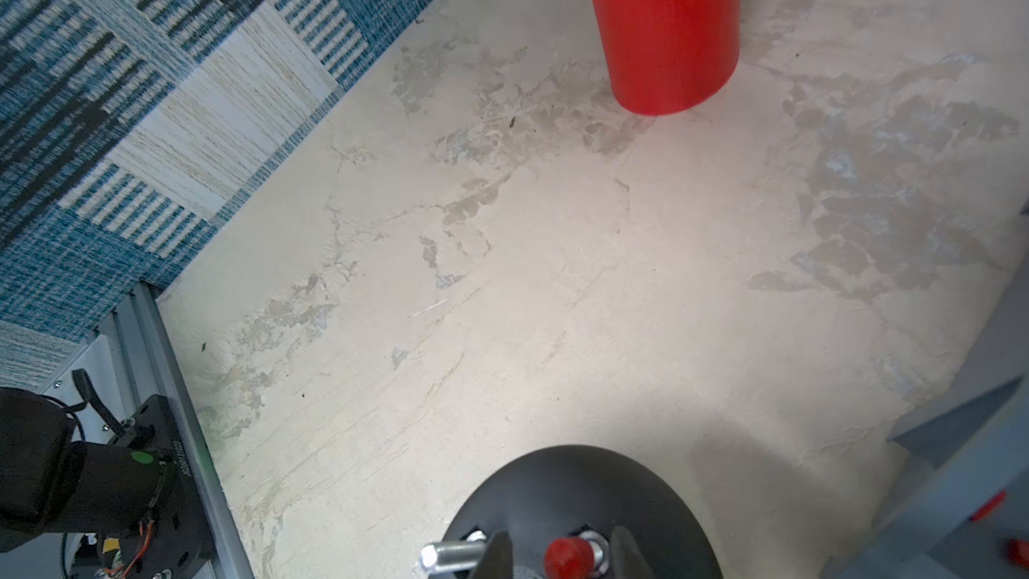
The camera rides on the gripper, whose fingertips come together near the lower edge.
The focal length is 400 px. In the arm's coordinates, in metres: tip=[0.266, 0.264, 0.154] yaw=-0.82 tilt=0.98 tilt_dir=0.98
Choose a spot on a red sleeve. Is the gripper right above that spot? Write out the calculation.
Red sleeve: at (569, 560)
Where the gripper would land: (584, 559)
Gap right in the picture ≈ -0.004 m
Gap up in the picture ≈ 0.000 m
Picture right, in the arm's axes = (cos(yaw), sin(yaw)) = (cos(-0.82), sin(-0.82)) = (0.682, -0.731)
Picture up, in the arm's axes = (-sin(yaw), cos(yaw)) = (0.731, 0.682)
Move = gap right × picture right + gap up × picture up = -0.004 × (0.682, -0.731) + 0.000 × (0.731, 0.682) = (-0.003, 0.003) m
New position = tip + move = (0.266, 0.264) + (-0.003, 0.003) = (0.263, 0.267) m
Distance to move = √((-0.003)² + 0.003²) = 0.004 m
Lined up (within 0.02 m)? 0.004 < 0.02, so yes
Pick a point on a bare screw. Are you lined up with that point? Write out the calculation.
Bare screw: at (444, 557)
Where the gripper would land: (584, 559)
Gap right in the picture ≈ -0.041 m
Gap up in the picture ≈ 0.000 m
Picture right, in the arm's axes = (cos(yaw), sin(yaw)) = (cos(-0.82), sin(-0.82)) = (0.682, -0.731)
Picture up, in the arm's axes = (-sin(yaw), cos(yaw)) = (0.731, 0.682)
Move = gap right × picture right + gap up × picture up = -0.041 × (0.682, -0.731) + 0.000 × (0.731, 0.682) = (-0.028, 0.030) m
New position = tip + move = (0.266, 0.264) + (-0.028, 0.030) = (0.238, 0.294) m
Distance to move = √((-0.028)² + 0.030²) = 0.041 m
Lined up (within 0.02 m)? 0.041 ≥ 0.02, so no
